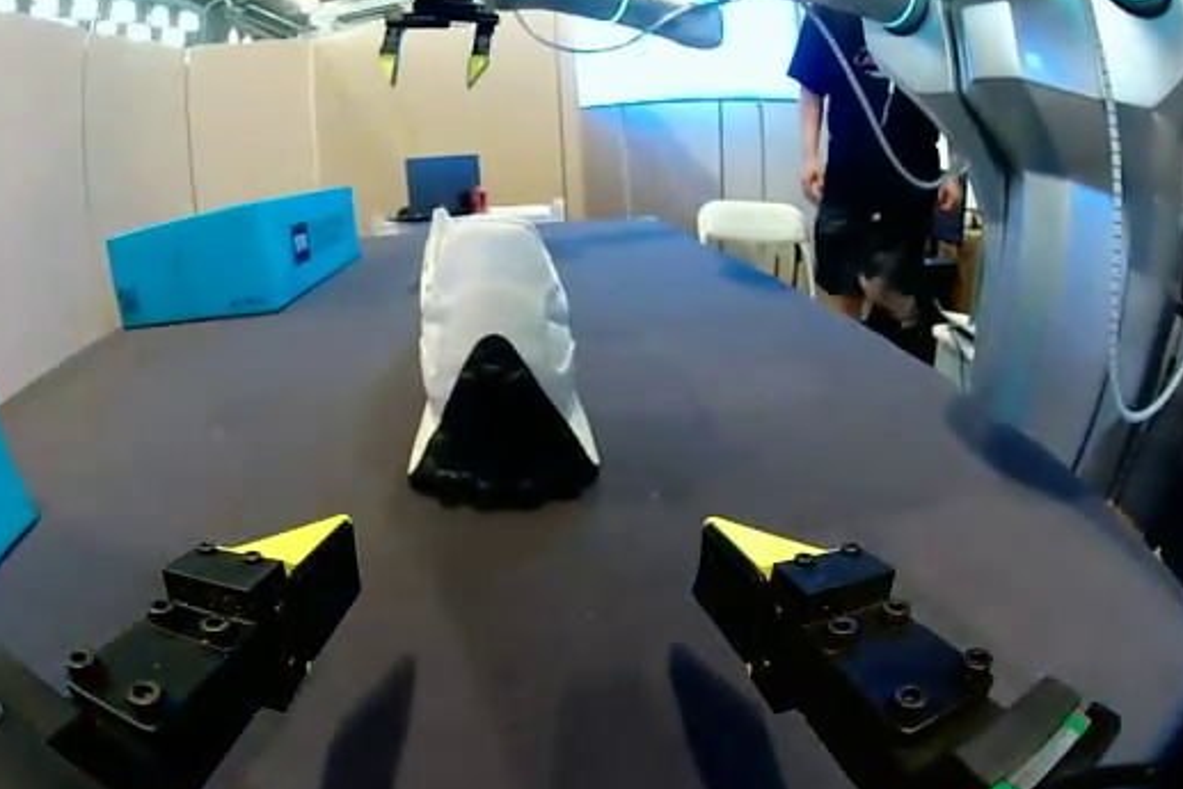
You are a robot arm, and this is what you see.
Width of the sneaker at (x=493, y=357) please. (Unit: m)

0.067 meters

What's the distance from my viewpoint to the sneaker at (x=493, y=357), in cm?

18.4 centimeters

